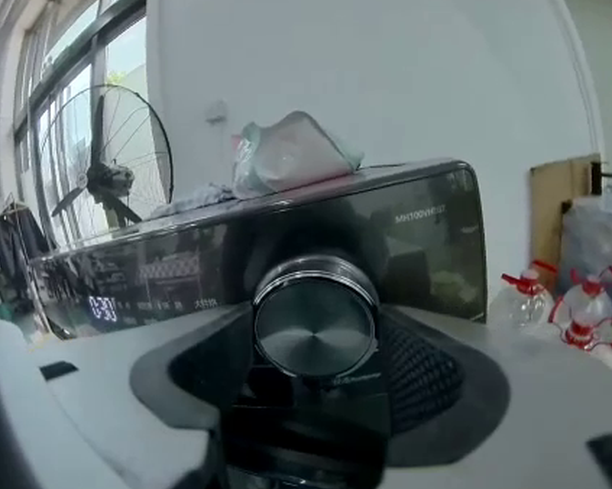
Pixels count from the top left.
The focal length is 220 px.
- Tell me if the crumpled plastic bag at pixel [291, 151] is nearer to the camera than 10 cm. True or false?
= False
- What distance separates pixel [405, 240] from the camera (centimeters)? Number only.
= 12.0
- Would you say the glossy black control panel at pixel [168, 268] is behind pixel [337, 154], depth-wise, from the camera's view? True or false?
= False
- Which is closer: pixel [303, 104], pixel [226, 217]?
= pixel [226, 217]
